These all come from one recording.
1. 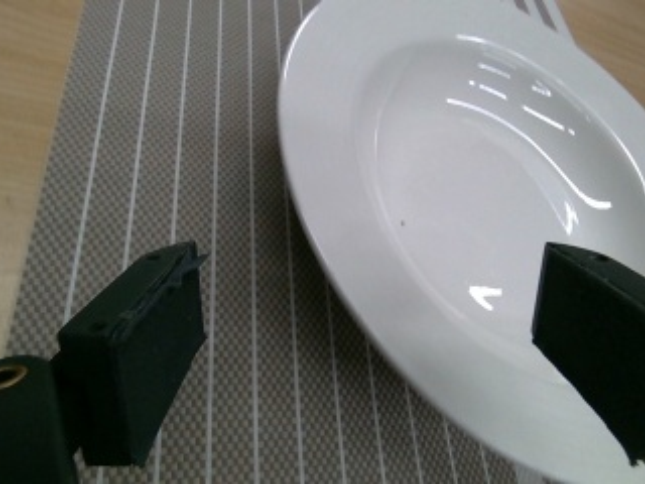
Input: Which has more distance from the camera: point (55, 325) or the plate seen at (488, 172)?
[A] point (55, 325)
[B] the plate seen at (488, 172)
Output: B
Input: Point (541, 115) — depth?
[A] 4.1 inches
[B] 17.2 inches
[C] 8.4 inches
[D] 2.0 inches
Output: C
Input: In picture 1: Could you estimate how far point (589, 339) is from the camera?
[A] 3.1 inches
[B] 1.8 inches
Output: A
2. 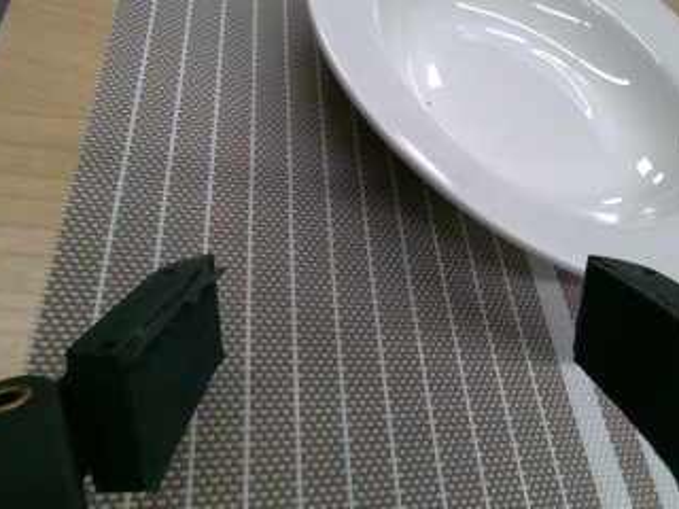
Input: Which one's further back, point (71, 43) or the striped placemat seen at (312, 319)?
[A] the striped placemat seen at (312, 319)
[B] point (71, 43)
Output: B
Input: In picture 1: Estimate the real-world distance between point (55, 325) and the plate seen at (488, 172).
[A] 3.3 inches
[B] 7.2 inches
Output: B
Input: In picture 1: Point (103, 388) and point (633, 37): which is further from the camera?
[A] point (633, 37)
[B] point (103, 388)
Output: A
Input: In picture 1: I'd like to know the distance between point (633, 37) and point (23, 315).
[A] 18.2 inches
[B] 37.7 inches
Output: A
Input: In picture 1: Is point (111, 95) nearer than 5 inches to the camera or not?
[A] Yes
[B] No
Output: B
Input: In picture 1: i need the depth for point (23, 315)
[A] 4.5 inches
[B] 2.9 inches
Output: A
